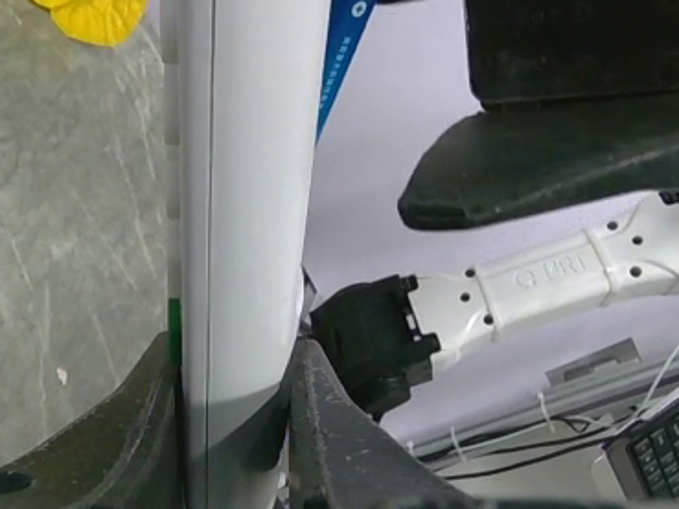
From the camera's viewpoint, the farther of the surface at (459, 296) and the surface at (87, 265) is the surface at (459, 296).
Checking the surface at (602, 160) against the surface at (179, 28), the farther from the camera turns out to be the surface at (602, 160).
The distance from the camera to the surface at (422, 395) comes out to 0.88 m.
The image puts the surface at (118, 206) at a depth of 0.51 m.
